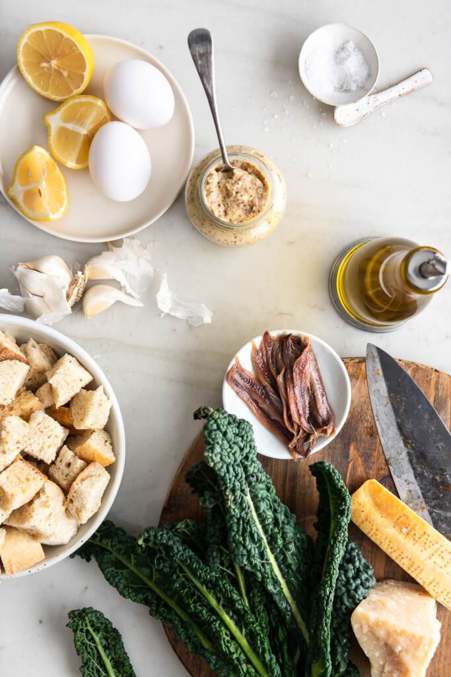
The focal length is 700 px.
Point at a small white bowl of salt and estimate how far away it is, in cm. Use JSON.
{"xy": [339, 64], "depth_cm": 53.9}
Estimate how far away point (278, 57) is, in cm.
54.9
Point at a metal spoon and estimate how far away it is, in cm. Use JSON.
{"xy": [207, 80], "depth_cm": 45.4}
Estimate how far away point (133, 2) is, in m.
0.540
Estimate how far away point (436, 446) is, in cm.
52.0
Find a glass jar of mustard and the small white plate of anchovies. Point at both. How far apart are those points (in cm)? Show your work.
Glass jar of mustard: at (236, 197), depth ≈ 48.4 cm
Small white plate of anchovies: at (263, 397), depth ≈ 50.9 cm
Difference across the image ≈ 14.2 cm
Depth difference = 50.9 − 48.4 = 2.5 cm
Straight-line distance = √(difference across the image² + depth difference²) = √(14.2² + 2.5²) = 14.4 cm
